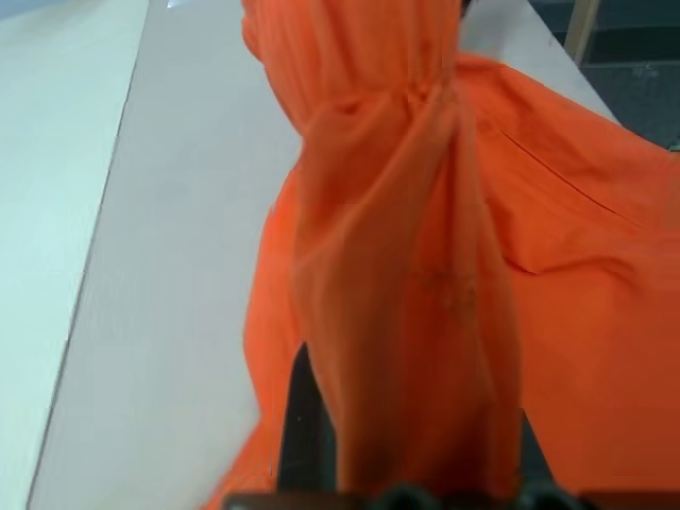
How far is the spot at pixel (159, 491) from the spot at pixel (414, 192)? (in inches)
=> approx. 8.6 inches
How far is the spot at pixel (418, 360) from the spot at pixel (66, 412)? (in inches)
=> approx. 10.4 inches
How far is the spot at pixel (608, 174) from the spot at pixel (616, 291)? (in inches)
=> approx. 2.6 inches
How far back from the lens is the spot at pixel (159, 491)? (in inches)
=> approx. 8.3 inches
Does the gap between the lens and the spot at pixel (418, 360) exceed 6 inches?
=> nope
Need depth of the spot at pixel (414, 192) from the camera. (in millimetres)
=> approx. 73 millimetres
